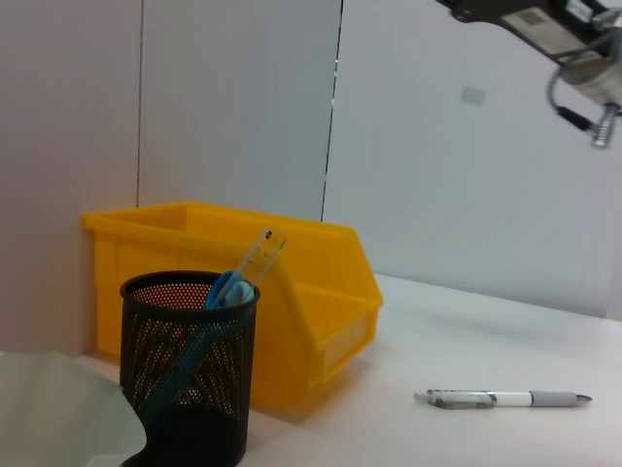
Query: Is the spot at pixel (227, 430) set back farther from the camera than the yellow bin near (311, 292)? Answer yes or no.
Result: no
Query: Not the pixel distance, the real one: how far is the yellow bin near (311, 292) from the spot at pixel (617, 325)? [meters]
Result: 0.411
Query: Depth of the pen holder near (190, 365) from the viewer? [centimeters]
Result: 32.8
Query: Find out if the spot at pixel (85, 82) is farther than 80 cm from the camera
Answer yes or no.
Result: no
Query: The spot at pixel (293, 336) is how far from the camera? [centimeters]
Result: 40.7
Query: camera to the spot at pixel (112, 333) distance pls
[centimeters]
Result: 49.5
